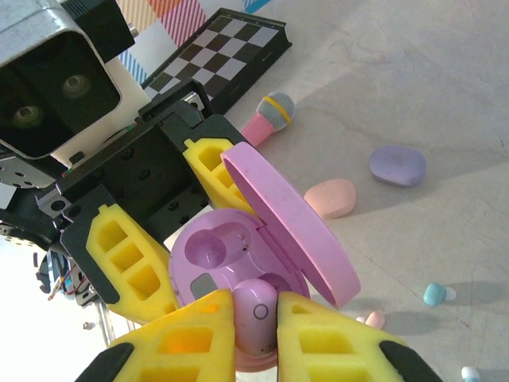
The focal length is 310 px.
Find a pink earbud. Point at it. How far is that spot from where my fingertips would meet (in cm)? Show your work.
Where the fingertips would meet: pixel (255, 310), depth ~ 9.3 cm
Pink earbud: pixel (255, 298), depth ~ 8.3 cm
Ahead = object depth - fingertip depth = 8.3 - 9.3 = -1.0 cm
Right of the fingertips ~ 0.0 cm
Down from the fingertips ~ -0.7 cm
Distance = sqrt(ahead**2 + right**2 + down**2) = sqrt((-1.0)**2 + 0.0**2 + (-0.7)**2) = 1.2 cm
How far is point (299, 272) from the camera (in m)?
0.10
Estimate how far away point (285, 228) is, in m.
0.08
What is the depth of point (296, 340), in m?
0.07
